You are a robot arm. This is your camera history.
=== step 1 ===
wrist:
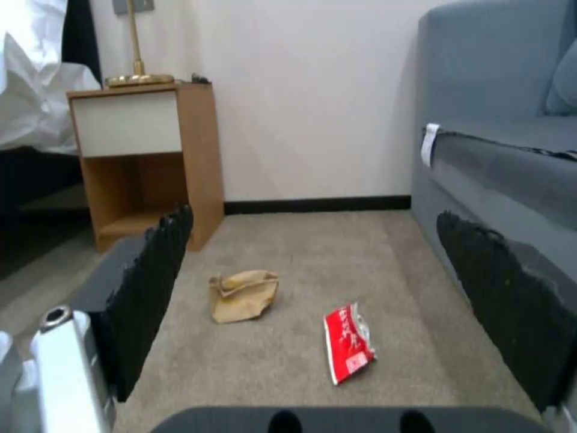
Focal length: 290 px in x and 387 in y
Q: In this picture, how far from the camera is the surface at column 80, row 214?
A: I'd estimate 146.5cm.
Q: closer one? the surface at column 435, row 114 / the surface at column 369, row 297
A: the surface at column 369, row 297
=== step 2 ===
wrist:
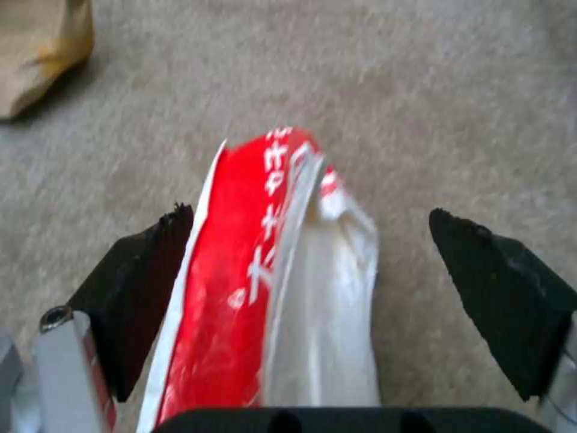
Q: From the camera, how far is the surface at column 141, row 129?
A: The depth is 21.3cm.
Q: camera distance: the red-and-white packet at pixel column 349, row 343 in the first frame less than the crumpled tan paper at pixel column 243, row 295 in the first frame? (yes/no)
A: yes
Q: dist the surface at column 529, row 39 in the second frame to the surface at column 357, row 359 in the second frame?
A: Best guess: 25.1cm.
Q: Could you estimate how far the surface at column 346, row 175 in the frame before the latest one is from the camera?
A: Somewhere near 127.1cm.
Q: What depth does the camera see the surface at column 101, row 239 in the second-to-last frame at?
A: It's 109.5cm away.
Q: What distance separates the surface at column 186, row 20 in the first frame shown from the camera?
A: The surface at column 186, row 20 in the first frame shown sits about 120.6cm away.
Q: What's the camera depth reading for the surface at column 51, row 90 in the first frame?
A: Looks like 101.7cm.
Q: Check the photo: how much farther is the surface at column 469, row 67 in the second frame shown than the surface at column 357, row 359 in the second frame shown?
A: Roughly 9.3cm.
